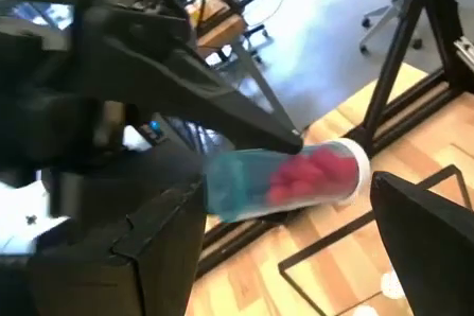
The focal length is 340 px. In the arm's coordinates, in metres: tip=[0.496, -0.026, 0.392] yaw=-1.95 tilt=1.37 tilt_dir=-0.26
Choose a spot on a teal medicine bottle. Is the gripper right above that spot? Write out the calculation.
Teal medicine bottle: at (284, 178)
Going straight down, the gripper lands at: (290, 190)
Gap right in the picture ≈ -0.001 m
Gap up in the picture ≈ 0.005 m
Picture right, in the arm's axes = (cos(yaw), sin(yaw)) = (cos(-1.95), sin(-1.95)) = (-0.370, -0.929)
Picture up, in the arm's axes = (-sin(yaw), cos(yaw)) = (0.929, -0.370)
Move = gap right * picture right + gap up * picture up = -0.001 * (-0.370, -0.929) + 0.005 * (0.929, -0.370) = (0.005, -0.001) m
New position = tip + move = (0.496, -0.026) + (0.005, -0.001) = (0.501, -0.027) m
Length of the move = sqrt(0.005^2 + (-0.001)^2) = 0.005 m
Lined up (within 0.02 m)? 0.005 < 0.02, so yes
